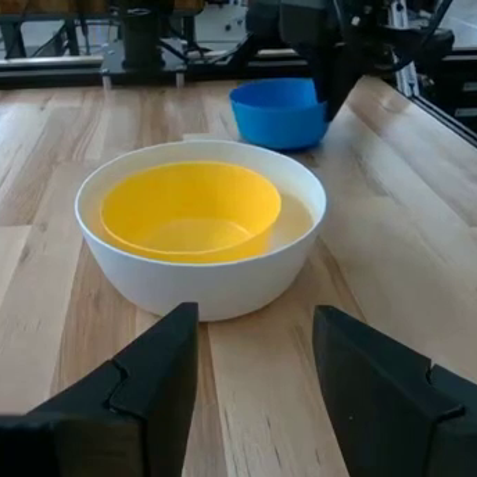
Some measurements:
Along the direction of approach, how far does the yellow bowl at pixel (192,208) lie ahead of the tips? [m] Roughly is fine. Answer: 0.26 metres
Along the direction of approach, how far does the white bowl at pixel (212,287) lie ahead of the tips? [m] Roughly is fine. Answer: 0.13 metres
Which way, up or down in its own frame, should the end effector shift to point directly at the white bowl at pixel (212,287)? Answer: Down
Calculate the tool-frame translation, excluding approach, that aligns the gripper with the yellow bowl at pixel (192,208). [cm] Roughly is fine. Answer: Left 3 centimetres and down 3 centimetres
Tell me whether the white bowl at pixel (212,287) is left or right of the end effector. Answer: Left
